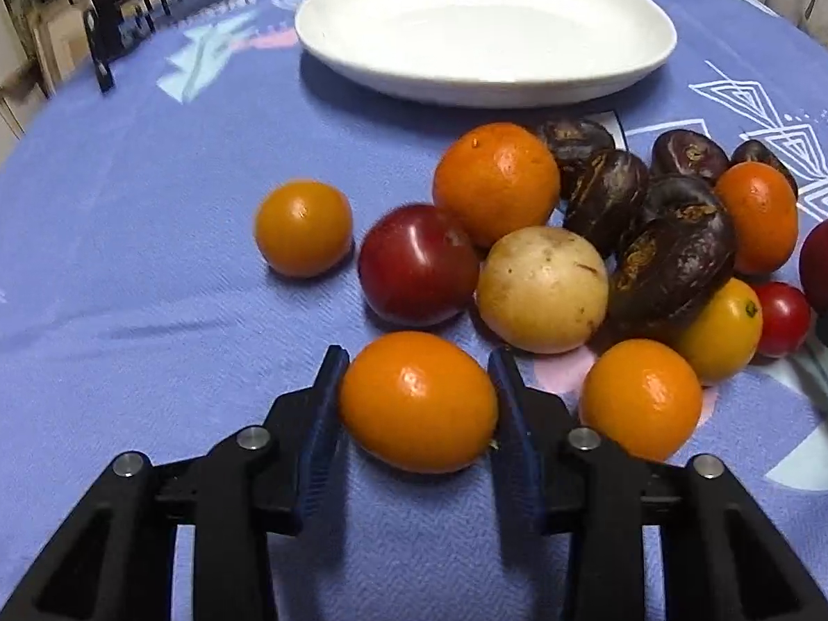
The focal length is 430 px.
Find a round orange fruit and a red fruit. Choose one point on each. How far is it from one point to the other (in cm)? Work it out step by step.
Round orange fruit: at (305, 224), depth ≈ 14.1 cm
Red fruit: at (417, 261), depth ≈ 12.1 cm
Difference in the image plane ≈ 4.0 cm
Depth difference = 14.1 − 12.1 = 2.0 cm
Distance = √(difference in the image plane² + depth difference²) = √(4.0² + 2.0²) = 4.5 cm
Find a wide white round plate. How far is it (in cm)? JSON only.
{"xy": [467, 26], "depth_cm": 27.4}
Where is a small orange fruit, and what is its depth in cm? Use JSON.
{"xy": [417, 402], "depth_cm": 9.1}
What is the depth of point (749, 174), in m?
0.124
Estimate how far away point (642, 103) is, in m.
0.212
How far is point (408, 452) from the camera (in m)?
0.091
